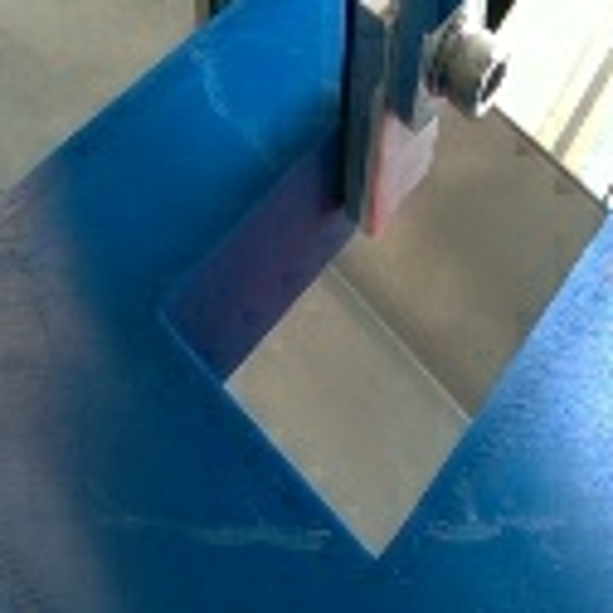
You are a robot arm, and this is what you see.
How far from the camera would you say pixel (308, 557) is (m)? About 0.091 m
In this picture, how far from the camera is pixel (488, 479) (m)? About 0.097 m
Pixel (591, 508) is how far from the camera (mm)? About 95 mm
